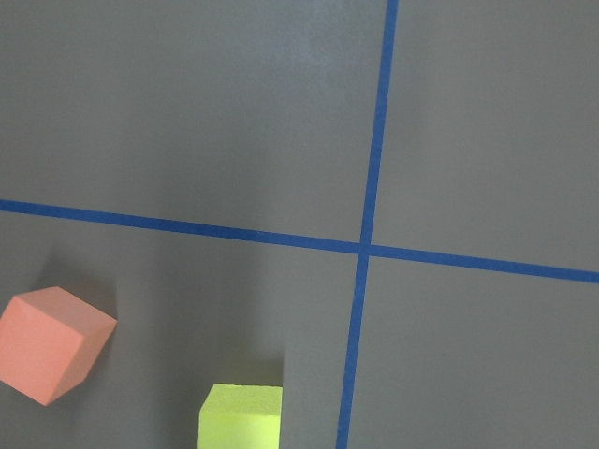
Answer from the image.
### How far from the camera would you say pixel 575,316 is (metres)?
0.389 metres.

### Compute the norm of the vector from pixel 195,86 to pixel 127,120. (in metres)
0.067 metres.

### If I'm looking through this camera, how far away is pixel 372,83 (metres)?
0.390 metres.

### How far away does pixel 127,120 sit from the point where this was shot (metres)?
0.386 metres.

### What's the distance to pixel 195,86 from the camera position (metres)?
0.387 metres.

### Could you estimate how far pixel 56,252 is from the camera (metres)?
0.383 metres.

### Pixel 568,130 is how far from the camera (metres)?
0.392 metres.

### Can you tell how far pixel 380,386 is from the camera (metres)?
0.385 metres.

